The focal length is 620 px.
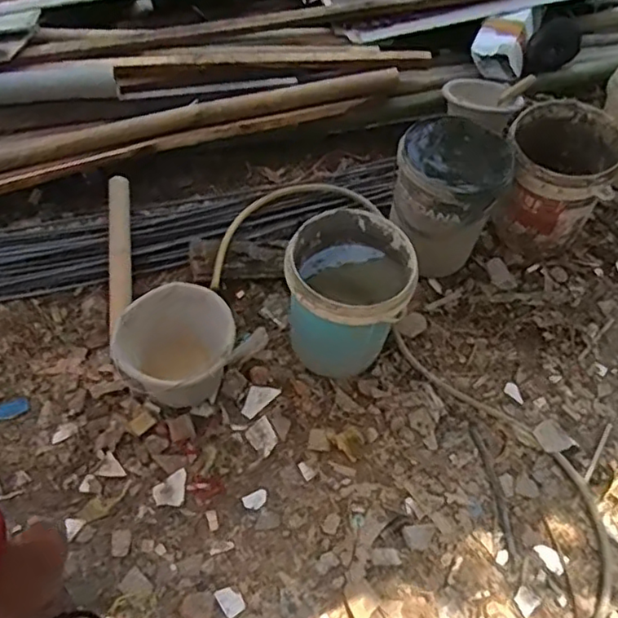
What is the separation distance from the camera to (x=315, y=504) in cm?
153.4

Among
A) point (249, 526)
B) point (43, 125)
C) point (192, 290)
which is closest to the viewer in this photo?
point (249, 526)

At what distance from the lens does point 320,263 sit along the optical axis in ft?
5.412

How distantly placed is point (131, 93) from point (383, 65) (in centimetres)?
84.2

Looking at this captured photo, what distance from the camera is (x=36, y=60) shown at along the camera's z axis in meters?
2.099

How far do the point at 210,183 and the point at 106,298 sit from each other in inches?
21.76

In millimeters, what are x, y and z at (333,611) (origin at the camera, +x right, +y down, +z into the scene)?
(54, 684, 1400)

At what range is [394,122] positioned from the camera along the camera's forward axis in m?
2.114

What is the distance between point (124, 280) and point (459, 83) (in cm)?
129.8

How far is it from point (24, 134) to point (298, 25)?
3.288 feet

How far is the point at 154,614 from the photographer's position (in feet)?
4.559

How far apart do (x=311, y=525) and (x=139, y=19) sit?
69.39 inches

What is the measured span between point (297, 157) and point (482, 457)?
3.794 feet

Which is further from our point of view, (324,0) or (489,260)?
(324,0)

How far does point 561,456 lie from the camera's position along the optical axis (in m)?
1.619

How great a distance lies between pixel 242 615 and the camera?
1.393 m

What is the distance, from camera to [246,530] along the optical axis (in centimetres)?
150.1

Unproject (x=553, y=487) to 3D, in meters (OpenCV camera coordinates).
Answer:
(0.623, 0.453, 1.574)

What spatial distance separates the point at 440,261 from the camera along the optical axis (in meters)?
1.835

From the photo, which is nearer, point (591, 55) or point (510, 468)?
point (510, 468)

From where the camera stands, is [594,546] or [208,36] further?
[208,36]

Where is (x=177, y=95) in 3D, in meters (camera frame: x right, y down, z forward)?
(-0.430, -0.696, 2.018)

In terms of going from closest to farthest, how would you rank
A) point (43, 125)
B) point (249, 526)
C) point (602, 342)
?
1. point (249, 526)
2. point (602, 342)
3. point (43, 125)
